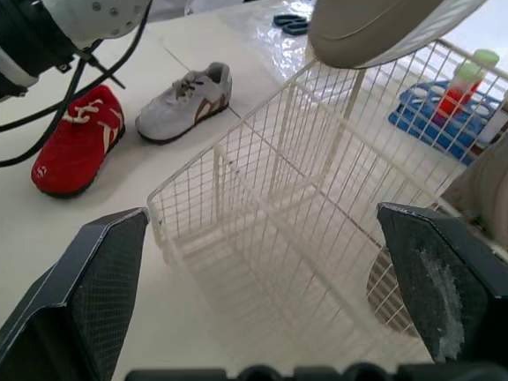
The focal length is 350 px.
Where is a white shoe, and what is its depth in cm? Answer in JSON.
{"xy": [197, 97], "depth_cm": 46.9}
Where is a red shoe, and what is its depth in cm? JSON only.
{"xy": [91, 128], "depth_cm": 40.9}
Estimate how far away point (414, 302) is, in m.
0.08
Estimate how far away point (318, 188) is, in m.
0.44
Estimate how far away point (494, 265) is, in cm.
6.3
